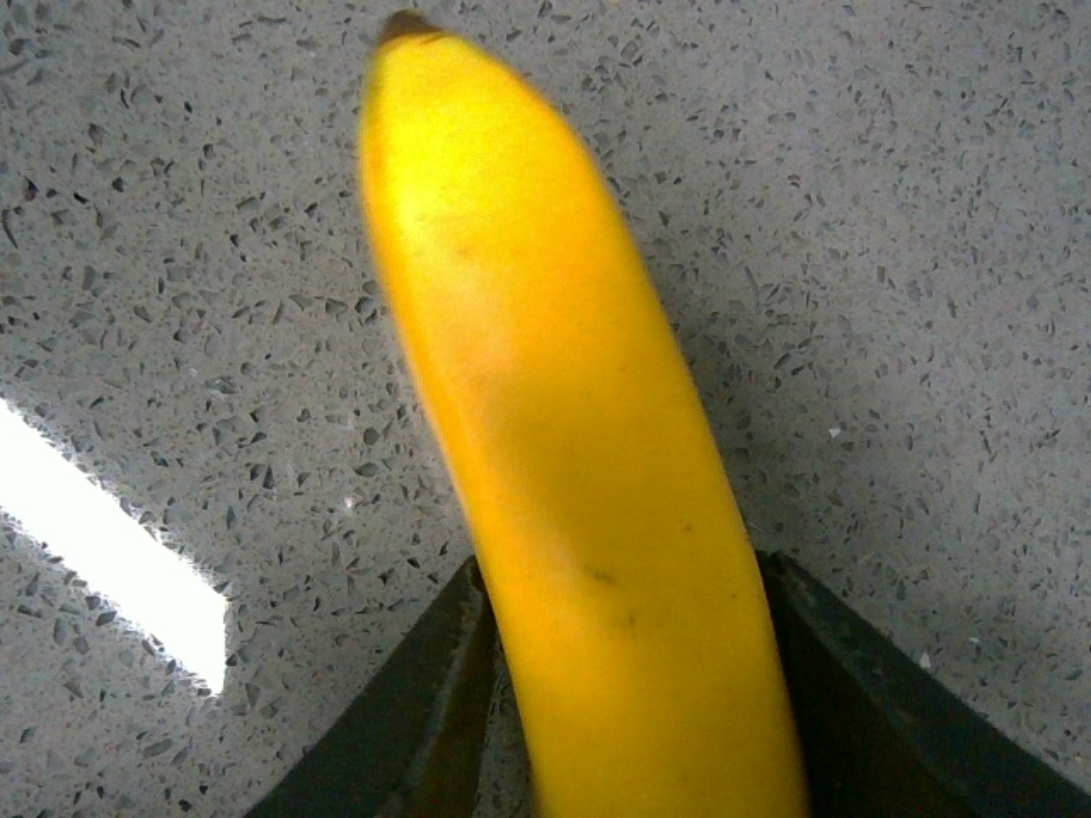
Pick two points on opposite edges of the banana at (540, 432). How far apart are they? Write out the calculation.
Real size ≈ 3.2 cm
Edge pixels: (446, 461), (694, 386)
Apparent size = √((694 − 446)² + (461 − 386)²) = 259 px
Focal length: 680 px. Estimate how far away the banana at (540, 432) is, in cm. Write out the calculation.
Distance = focal length × real size / apparent size = 680 × 3.2 / 259 = 8.4 cm
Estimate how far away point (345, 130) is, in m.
0.115
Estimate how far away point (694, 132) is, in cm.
13.1
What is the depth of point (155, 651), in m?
0.102
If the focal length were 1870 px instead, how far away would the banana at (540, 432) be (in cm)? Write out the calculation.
Distance = focal length × real size / apparent size = 1870 × 3.2 / 259 = 23.1 cm
